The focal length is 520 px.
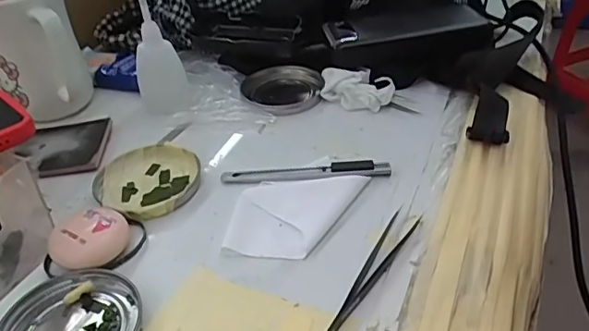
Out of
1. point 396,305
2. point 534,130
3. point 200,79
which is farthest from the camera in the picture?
point 200,79

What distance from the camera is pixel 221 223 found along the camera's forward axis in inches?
14.05

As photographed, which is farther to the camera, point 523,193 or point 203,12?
point 203,12

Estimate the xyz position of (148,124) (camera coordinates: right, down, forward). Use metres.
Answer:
(-0.140, -0.039, 0.497)

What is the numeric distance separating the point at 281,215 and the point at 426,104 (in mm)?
184

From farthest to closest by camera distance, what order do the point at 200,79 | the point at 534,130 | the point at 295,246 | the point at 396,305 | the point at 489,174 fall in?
the point at 200,79, the point at 534,130, the point at 489,174, the point at 295,246, the point at 396,305

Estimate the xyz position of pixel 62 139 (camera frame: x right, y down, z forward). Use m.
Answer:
(-0.200, -0.023, 0.447)

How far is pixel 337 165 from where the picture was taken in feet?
1.273

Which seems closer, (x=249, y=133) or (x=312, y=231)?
(x=312, y=231)

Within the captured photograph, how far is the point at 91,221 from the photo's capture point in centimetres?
33.6

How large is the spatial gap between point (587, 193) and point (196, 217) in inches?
52.77

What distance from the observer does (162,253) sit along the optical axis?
347mm

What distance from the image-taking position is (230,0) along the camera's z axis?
0.584m

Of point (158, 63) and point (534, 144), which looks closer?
point (534, 144)

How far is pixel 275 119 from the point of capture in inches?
18.01

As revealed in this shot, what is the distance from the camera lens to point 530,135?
0.412m

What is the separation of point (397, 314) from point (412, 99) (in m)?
0.227

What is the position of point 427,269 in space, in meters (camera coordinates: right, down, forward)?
(0.080, 0.062, 0.312)

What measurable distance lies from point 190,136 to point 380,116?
165 mm

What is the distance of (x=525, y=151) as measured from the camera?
1.291 ft

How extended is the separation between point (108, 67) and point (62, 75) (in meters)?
0.080

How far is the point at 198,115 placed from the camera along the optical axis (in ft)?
1.534

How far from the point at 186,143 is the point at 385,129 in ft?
0.556
